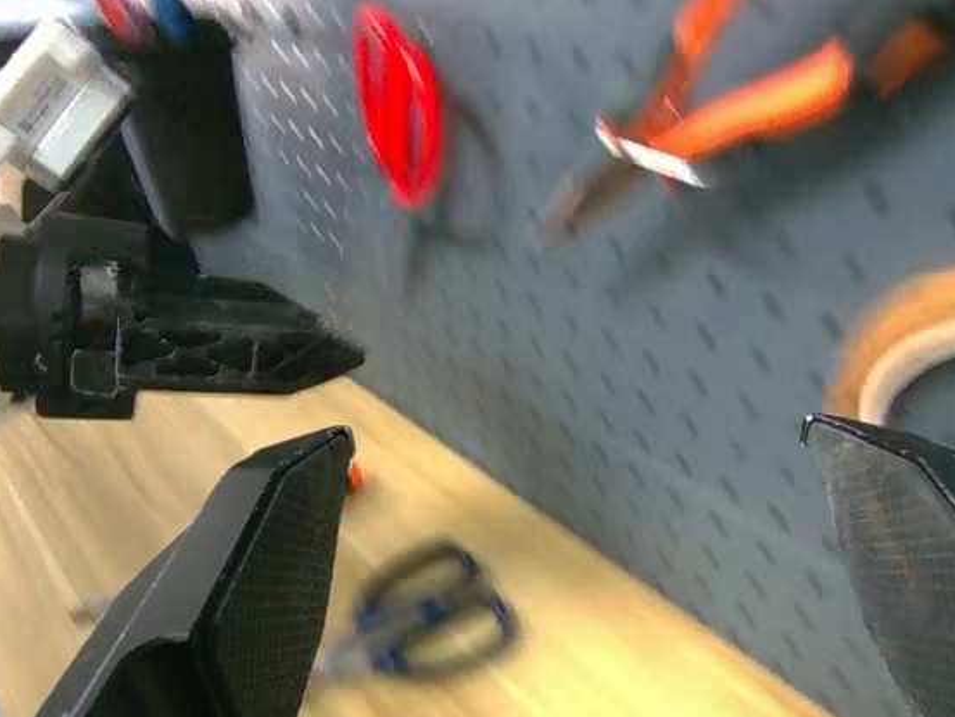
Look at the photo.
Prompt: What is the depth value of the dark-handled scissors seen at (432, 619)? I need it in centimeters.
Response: It's about 38.0 cm away.

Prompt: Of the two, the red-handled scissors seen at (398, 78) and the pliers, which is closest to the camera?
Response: The pliers is nearer the lens.

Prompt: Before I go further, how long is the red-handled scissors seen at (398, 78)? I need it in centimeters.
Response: About 10.0 cm, I think.

